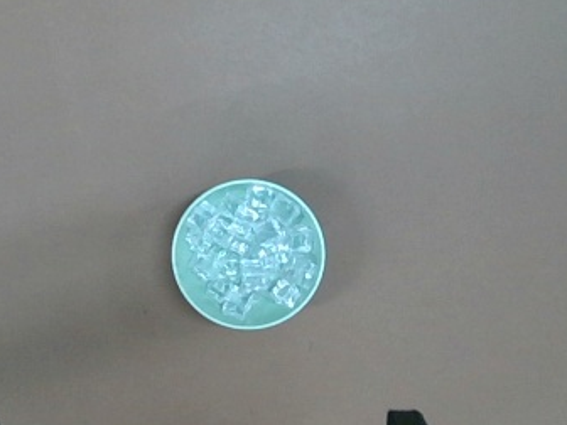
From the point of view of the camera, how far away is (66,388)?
638 millimetres

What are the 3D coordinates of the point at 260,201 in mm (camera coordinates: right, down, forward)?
(-21, -10, 579)

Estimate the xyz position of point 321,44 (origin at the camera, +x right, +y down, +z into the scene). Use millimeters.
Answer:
(34, -156, 602)

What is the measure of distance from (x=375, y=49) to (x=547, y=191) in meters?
0.213

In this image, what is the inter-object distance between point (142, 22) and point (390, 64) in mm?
233

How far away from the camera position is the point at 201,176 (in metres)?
0.614

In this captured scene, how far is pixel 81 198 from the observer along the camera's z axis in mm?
609

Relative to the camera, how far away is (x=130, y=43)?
0.590 meters

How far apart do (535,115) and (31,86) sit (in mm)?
474

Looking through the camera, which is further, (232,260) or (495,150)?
(495,150)

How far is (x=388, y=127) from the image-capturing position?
618 mm

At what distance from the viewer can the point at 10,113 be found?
592 mm

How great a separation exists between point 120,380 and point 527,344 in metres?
0.401

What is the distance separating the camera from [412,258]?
0.640 m

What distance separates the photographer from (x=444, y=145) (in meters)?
0.625

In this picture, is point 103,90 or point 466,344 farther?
point 466,344

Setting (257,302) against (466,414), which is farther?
(466,414)

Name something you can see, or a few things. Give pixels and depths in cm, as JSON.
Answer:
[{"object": "green bowl", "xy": [184, 260], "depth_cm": 58.3}]
